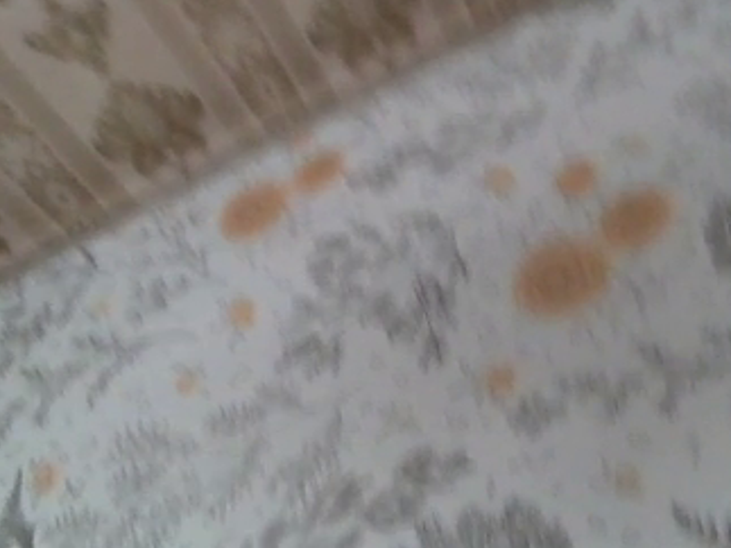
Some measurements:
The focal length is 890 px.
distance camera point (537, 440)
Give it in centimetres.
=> About 32.9 cm.
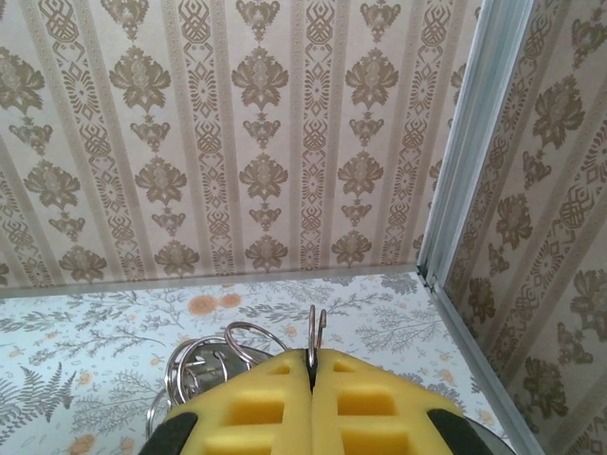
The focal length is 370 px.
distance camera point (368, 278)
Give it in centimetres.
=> About 59.5 cm.
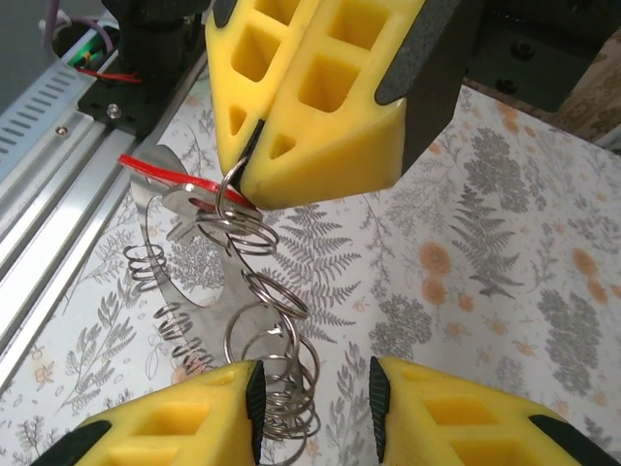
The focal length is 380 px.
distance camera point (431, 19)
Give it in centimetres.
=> About 6.8 cm.
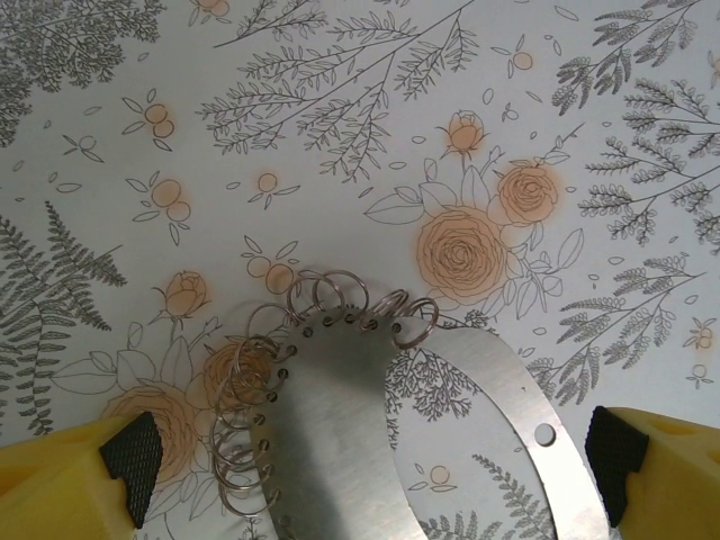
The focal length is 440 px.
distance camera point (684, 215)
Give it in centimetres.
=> About 19.7 cm.
